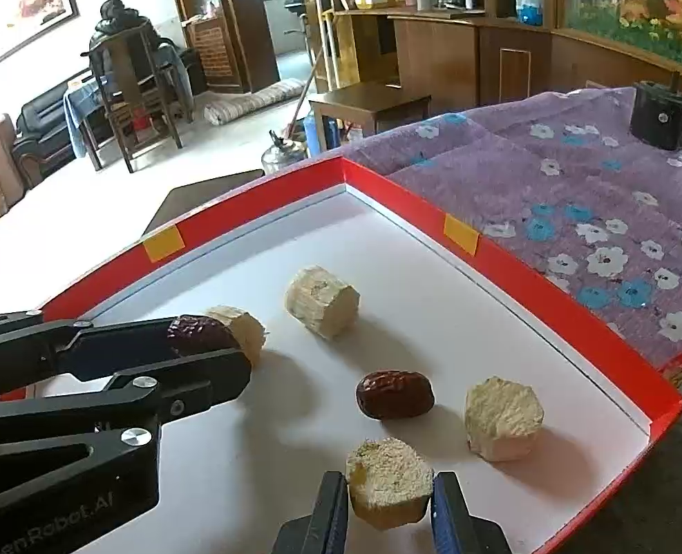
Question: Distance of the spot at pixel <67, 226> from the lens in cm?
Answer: About 231.5 cm

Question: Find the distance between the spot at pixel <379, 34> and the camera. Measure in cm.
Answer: About 189.5 cm

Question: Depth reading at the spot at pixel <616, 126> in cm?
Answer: About 37.7 cm

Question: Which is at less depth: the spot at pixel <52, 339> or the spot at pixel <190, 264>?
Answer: The spot at pixel <52, 339>

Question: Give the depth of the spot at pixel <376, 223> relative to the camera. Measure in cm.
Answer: About 26.4 cm

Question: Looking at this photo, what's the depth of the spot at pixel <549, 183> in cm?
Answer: About 28.8 cm

